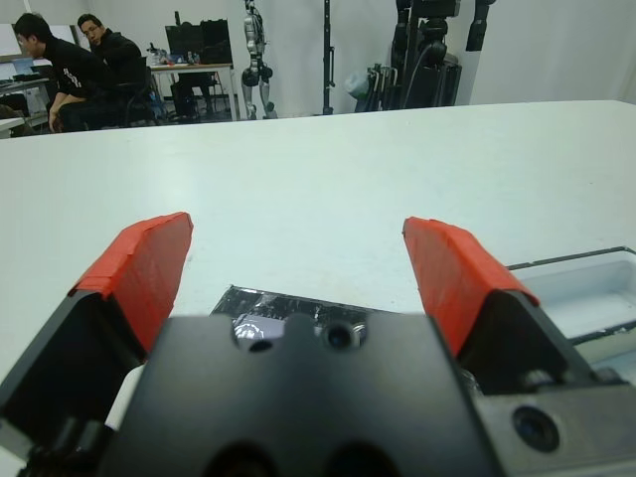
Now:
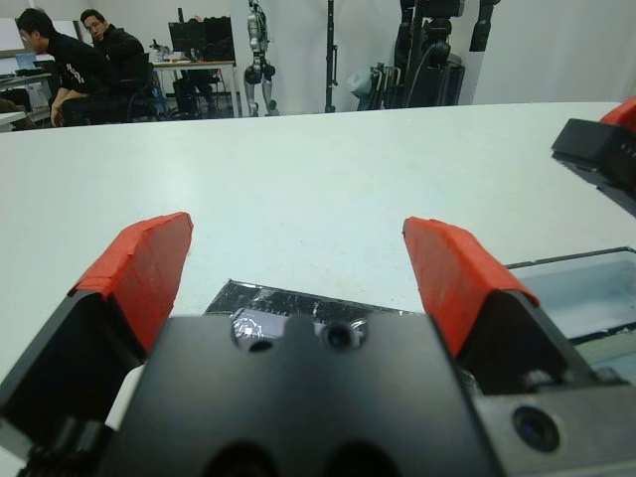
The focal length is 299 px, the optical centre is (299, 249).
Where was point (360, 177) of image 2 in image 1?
[358, 179]
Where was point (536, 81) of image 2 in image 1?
[532, 80]
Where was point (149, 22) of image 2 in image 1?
[146, 26]
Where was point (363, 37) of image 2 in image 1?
[359, 38]
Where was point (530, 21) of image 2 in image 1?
[526, 20]
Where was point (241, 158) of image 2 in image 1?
[240, 161]
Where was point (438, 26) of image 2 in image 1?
[434, 26]
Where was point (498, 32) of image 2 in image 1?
[494, 31]
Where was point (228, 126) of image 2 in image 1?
[226, 129]
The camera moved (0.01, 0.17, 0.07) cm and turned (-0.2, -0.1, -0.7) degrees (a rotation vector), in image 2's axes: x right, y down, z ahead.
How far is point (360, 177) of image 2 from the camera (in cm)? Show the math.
In image 1: (358, 179)
Lens distortion: small
With the camera's turn undone = (358, 179) rotated by (0.2, 0.1, 0.7) degrees = (359, 179)
Parallax in y = 179 − 177 = 2 px, too small to triangulate
Depth ≈ 33.9 cm
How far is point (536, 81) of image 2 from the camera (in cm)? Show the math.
In image 1: (532, 80)
Lens distortion: small
With the camera's turn undone = (532, 80) rotated by (0.2, 0.1, 0.7) degrees = (535, 81)
Parallax in x = 535 − 536 = -1 px, too small to triangulate
Depth ≈ 155.7 cm
